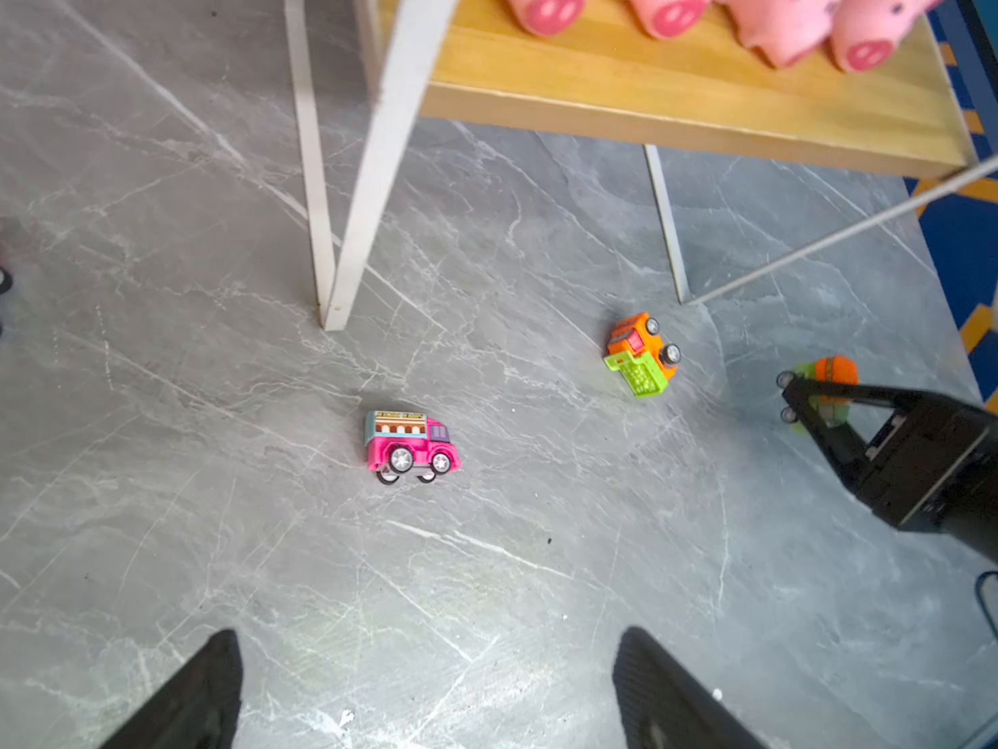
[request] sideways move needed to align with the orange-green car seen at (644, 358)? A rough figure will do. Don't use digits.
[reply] right by six inches
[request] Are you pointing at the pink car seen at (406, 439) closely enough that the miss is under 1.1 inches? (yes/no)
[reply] no
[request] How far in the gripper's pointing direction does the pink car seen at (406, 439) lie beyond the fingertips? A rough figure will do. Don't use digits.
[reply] six inches
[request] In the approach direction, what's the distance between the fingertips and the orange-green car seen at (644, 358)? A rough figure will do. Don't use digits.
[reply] nine inches
